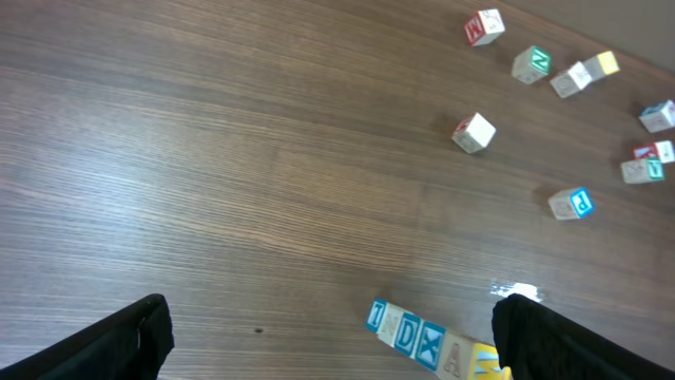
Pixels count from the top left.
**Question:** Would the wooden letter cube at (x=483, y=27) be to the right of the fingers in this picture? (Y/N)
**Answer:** Y

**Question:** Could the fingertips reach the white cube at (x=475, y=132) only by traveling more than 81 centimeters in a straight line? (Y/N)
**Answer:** N

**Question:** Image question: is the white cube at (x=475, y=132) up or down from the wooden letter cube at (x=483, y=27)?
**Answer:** down

